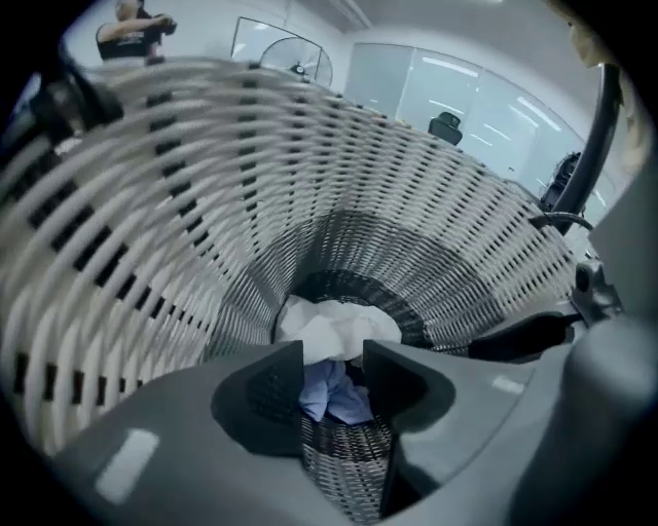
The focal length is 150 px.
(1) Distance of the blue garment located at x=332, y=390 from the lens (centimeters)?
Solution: 24.8 centimeters
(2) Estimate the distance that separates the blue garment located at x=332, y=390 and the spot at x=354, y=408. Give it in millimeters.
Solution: 59 millimeters
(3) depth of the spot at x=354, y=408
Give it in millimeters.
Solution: 236 millimeters
